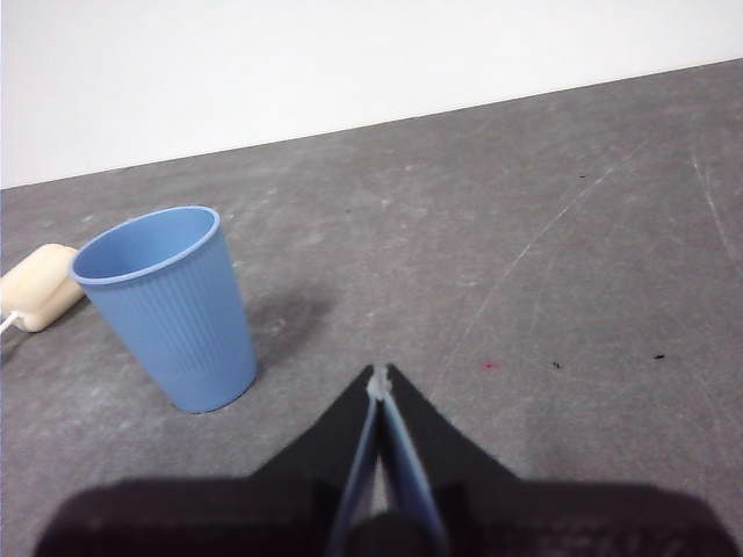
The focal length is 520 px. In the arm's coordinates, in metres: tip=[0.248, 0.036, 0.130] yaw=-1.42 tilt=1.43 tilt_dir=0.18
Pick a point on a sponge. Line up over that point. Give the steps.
Sponge: at (42, 287)
Going straight down, the gripper lands: below the picture
Gap right in the picture ≈ -0.302 m
Gap up in the picture ≈ 0.275 m
Picture right, in the arm's axes = (cos(yaw), sin(yaw)) = (cos(-1.42), sin(-1.42)) = (0.150, -0.989)
Picture up, in the arm's axes = (-sin(yaw), cos(yaw)) = (0.989, 0.150)
Move = gap right · picture right + gap up · picture up = -0.302 · (0.150, -0.989) + 0.275 · (0.989, 0.150) = (0.227, 0.340) m
New position = tip + move = (0.248, 0.036) + (0.227, 0.340) = (0.475, 0.376) m
Distance to move = √(0.227² + 0.340²) = 0.409 m
Lined up already (within 0.02 m)? 0.409 ≥ 0.02, so no
